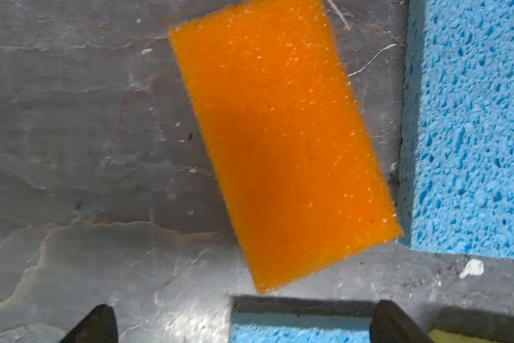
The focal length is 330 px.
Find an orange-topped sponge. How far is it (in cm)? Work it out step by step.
Location: (284, 134)
Edge pixels: (239, 5), (330, 263)
Span in the image = sqrt((330 - 239)**2 + (263 - 5)**2) = 274 px
Real span ~ 11.1 cm
Distance from the camera = focal length * real span / span in the image = 330 * 11.1 / 274 = 13.4 cm
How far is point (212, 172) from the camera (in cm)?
16.1
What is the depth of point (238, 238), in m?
0.14
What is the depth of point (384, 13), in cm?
16.8
